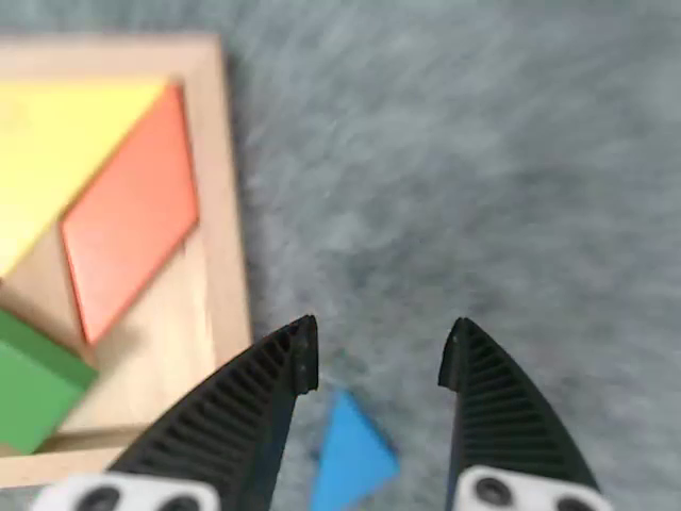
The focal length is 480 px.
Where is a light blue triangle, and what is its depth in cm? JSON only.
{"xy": [351, 458], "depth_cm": 15.1}
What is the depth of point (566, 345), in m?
0.156
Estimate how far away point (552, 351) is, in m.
0.156
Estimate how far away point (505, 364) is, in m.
0.106
